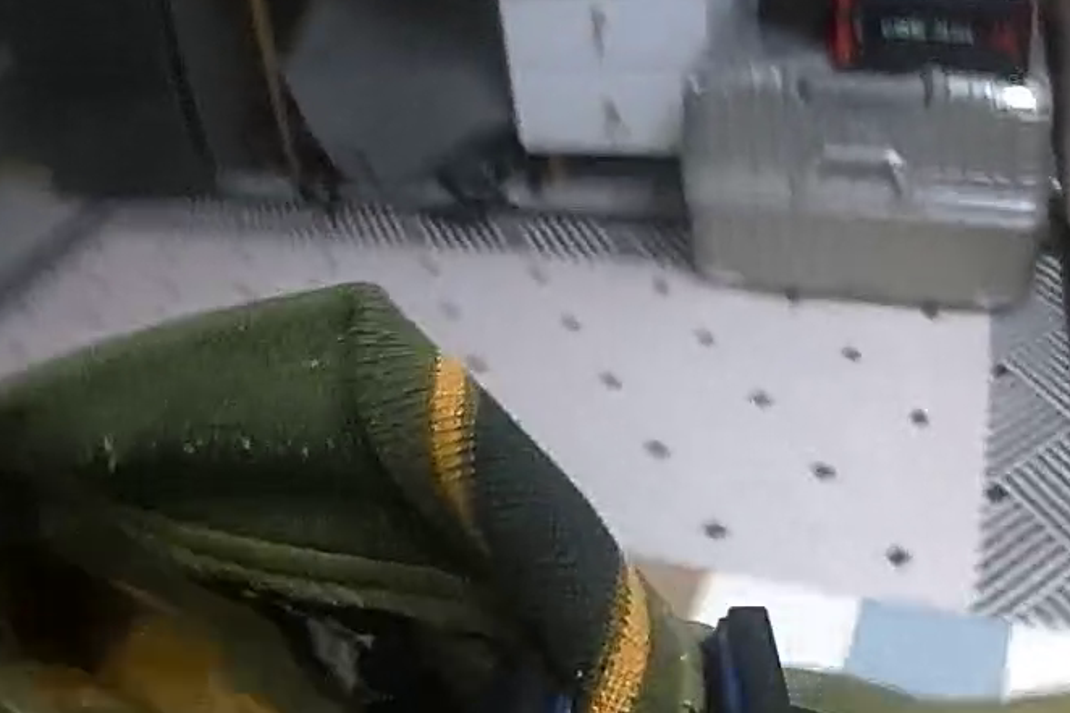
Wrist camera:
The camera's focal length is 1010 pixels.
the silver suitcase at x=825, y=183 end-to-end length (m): 0.443
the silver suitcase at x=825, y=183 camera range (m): 1.159
